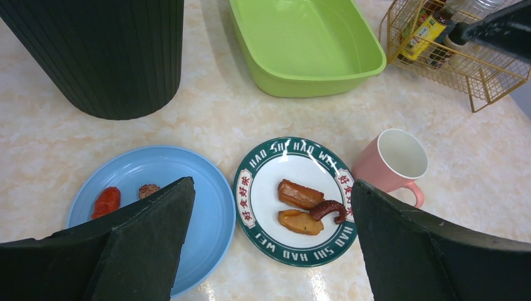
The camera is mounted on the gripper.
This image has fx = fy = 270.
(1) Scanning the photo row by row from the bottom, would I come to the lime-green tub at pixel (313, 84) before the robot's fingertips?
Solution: No.
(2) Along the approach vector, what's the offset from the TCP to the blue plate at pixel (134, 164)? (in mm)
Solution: Moving straight along its axis, the tool tip reaches the level of the blue plate at pixel (134, 164) after 145 mm.
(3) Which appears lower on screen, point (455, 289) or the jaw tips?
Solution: In the frame, point (455, 289) appears lower than the jaw tips.
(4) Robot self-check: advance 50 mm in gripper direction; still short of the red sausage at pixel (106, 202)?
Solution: yes
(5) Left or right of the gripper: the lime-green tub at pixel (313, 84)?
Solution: In the photo, the lime-green tub at pixel (313, 84) is found to the right of the gripper.
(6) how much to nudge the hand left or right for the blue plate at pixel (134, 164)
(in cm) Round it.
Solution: Lining my fingers up with the blue plate at pixel (134, 164) takes a sideways move of 19 cm left.
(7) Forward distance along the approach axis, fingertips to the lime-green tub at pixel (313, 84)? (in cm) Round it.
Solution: The forward distance from the fingertips along the gripper's pointing direction to the lime-green tub at pixel (313, 84) is 31 cm.
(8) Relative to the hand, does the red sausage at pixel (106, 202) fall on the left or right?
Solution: Aligning the TCP with the red sausage at pixel (106, 202) requires a shift to the left.
